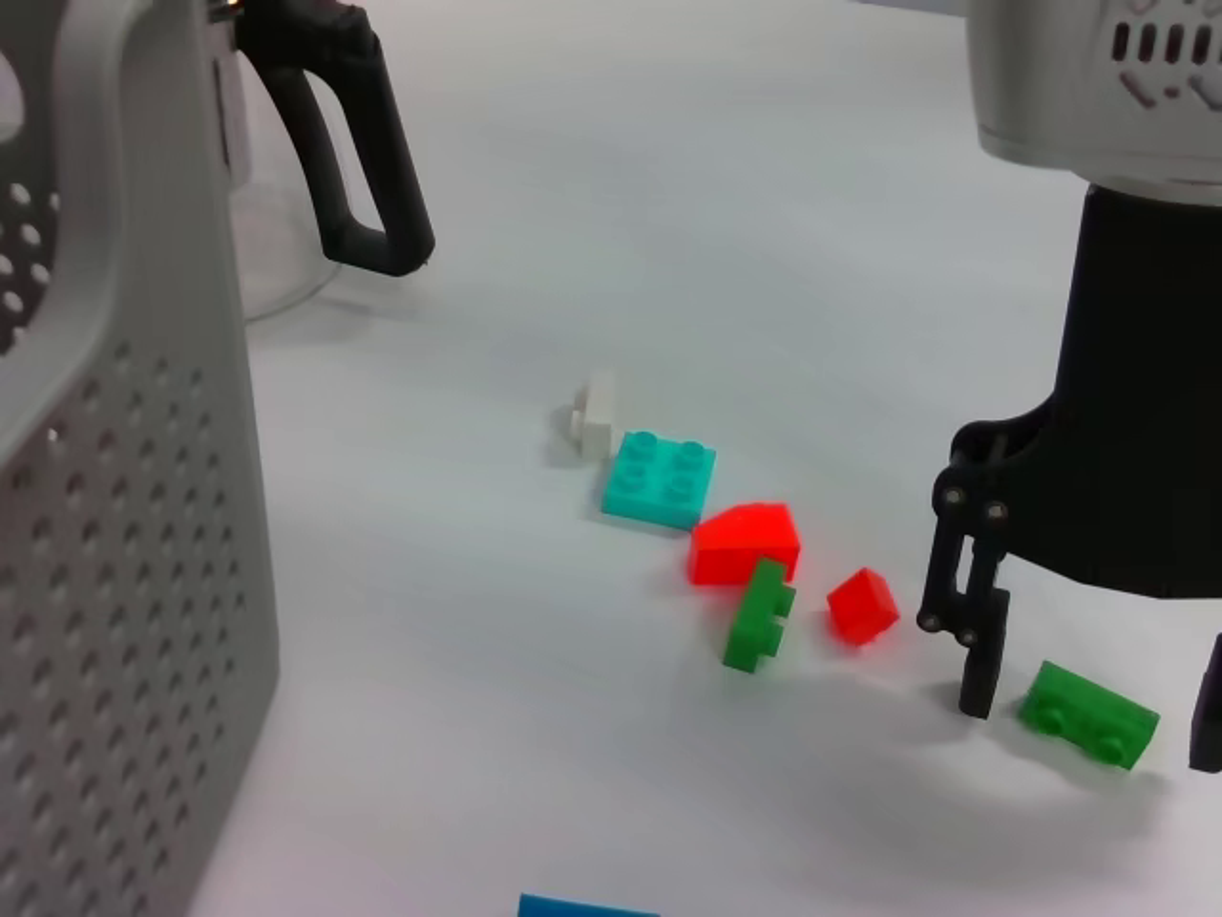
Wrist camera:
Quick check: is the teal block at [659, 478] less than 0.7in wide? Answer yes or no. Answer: no
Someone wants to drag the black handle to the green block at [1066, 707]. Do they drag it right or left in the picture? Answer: right
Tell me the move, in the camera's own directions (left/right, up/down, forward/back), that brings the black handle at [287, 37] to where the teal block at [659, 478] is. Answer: right 4.6in; down 5.5in; back 0.2in
